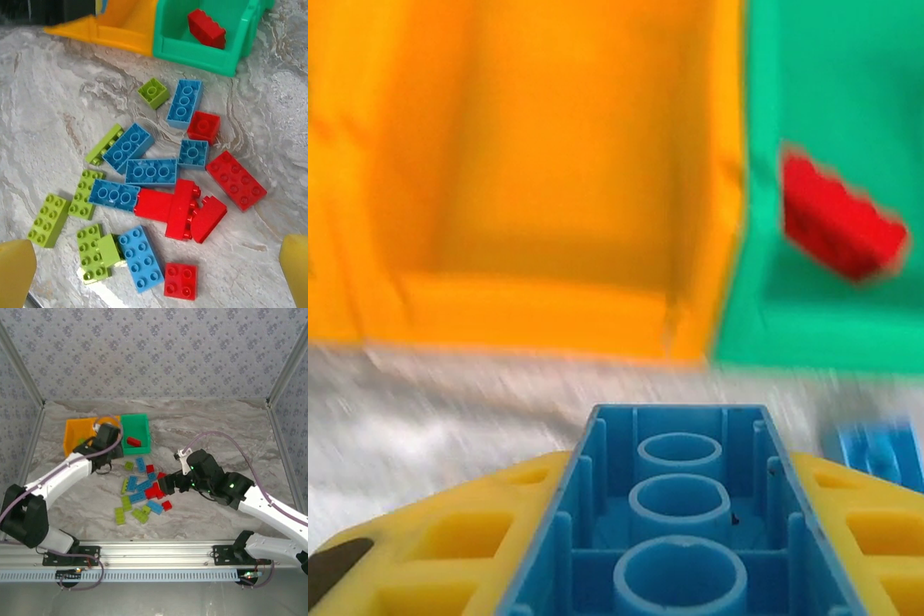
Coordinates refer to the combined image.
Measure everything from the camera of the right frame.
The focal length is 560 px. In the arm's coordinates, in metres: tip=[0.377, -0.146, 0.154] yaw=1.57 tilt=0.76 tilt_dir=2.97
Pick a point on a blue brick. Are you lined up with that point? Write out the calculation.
Blue brick: pixel (673, 496)
Spot straight below the gripper: (679, 486)
Error right in the picture: about -0.002 m
Error up in the picture: about -0.001 m
Picture right, in the arm's axes = (cos(yaw), sin(yaw)) = (cos(1.57), sin(1.57)) = (0.001, 1.000)
Picture up, in the arm's axes = (-sin(yaw), cos(yaw)) = (-1.000, 0.001)
Move = error right * picture right + error up * picture up = -0.002 * (0.001, 1.000) + (-0.001) * (-1.000, 0.001) = (0.001, -0.002) m
Target = tip + move = (0.377, -0.146) + (0.001, -0.002) = (0.378, -0.148) m
Length of the move = sqrt(0.001^2 + (-0.002)^2) = 0.002 m
Lined up (within 0.02 m)? 0.002 < 0.02, so yes
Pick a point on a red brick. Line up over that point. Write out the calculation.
Red brick: pixel (840, 228)
Spot straight below the gripper: (679, 486)
Error right in the picture: about 0.081 m
Error up in the picture: about 0.090 m
Picture right, in the arm's axes = (cos(yaw), sin(yaw)) = (cos(1.57), sin(1.57)) = (0.001, 1.000)
Picture up, in the arm's axes = (-sin(yaw), cos(yaw)) = (-1.000, 0.001)
Move = error right * picture right + error up * picture up = 0.081 * (0.001, 1.000) + 0.090 * (-1.000, 0.001) = (-0.090, 0.081) m
Target = tip + move = (0.377, -0.146) + (-0.090, 0.081) = (0.287, -0.065) m
Length of the move = sqrt((-0.090)^2 + 0.081^2) = 0.121 m
Lined up to begin with (within 0.02 m)? 0.121 >= 0.02, so no
